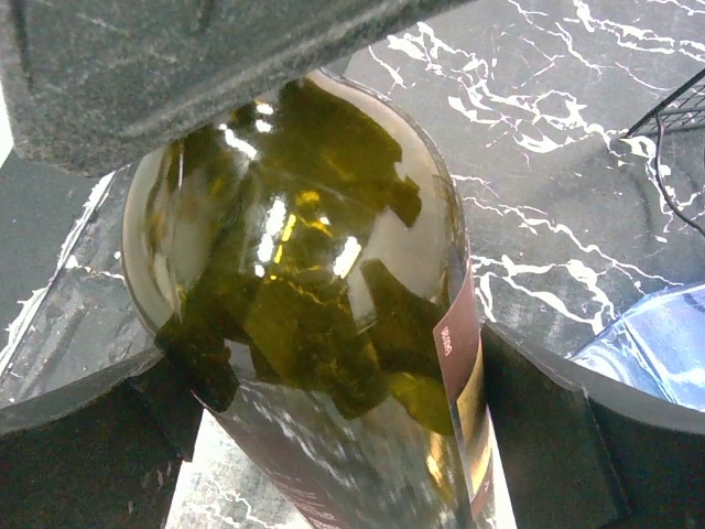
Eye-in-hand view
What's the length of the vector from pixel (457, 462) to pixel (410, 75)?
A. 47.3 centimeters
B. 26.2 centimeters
B
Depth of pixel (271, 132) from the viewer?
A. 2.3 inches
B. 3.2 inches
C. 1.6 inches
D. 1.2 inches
B
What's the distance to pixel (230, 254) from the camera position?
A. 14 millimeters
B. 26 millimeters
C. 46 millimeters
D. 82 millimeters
D
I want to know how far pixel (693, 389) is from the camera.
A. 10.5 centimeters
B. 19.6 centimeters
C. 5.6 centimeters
B
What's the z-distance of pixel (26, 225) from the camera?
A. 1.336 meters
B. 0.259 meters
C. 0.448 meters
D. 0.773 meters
B
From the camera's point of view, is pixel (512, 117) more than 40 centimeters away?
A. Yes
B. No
B
